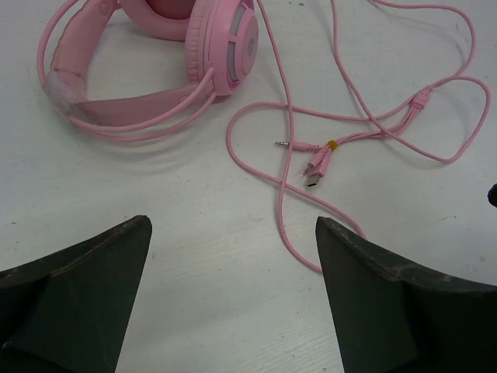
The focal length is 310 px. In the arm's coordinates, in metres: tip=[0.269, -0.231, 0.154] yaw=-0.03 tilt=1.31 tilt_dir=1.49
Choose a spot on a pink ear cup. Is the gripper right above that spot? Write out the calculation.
Pink ear cup: at (169, 29)
Going straight down, the gripper lands at: (211, 269)
Error right in the image ≈ -0.062 m
Error up in the image ≈ 0.259 m
Image right, in the arm's axes = (cos(yaw), sin(yaw)) = (cos(-0.03), sin(-0.03)) = (1.000, -0.030)
Image up, in the arm's axes = (-sin(yaw), cos(yaw)) = (0.030, 1.000)
Move = error right * image right + error up * image up = -0.062 * (1.000, -0.030) + 0.259 * (0.030, 1.000) = (-0.054, 0.261) m
Goal = tip + move = (0.269, -0.231) + (-0.054, 0.261) = (0.215, 0.030) m
Distance to move = sqrt((-0.054)^2 + 0.261^2) = 0.267 m
Lined up (within 0.02 m)? 0.267 >= 0.02, so no
